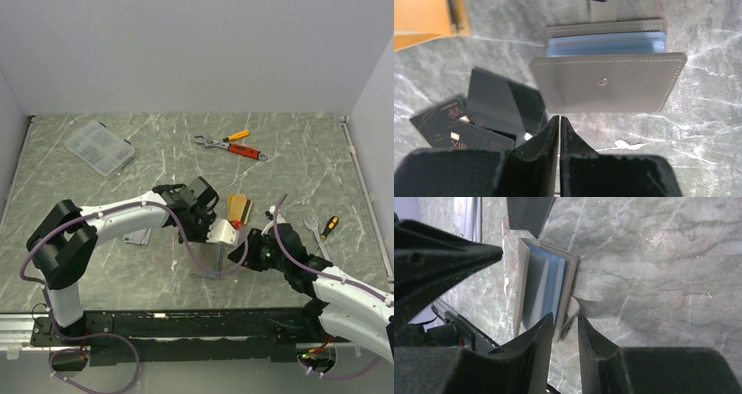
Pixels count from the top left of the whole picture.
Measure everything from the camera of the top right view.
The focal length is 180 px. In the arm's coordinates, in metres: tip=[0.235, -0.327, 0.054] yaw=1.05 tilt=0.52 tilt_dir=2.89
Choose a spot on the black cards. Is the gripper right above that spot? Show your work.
Black cards: at (456, 127)
Where the gripper would land: (564, 109)
Offset right in the image ≈ -0.136 m
Offset up in the image ≈ -0.041 m
Image right, in the arm's axes = (cos(yaw), sin(yaw)) = (cos(1.05), sin(1.05)) = (0.498, 0.867)
Image up, in the arm's axes = (-sin(yaw), cos(yaw)) = (-0.867, 0.498)
Move = offset right * image right + offset up * image up = -0.136 * (0.498, 0.867) + (-0.041) * (-0.867, 0.498) = (-0.032, -0.138) m
New position = tip + move = (0.235, -0.327) + (-0.032, -0.138) = (0.203, -0.465) m
Distance to move = sqrt((-0.032)^2 + (-0.138)^2) = 0.142 m
Lined up (within 0.02 m)? 0.142 >= 0.02, so no
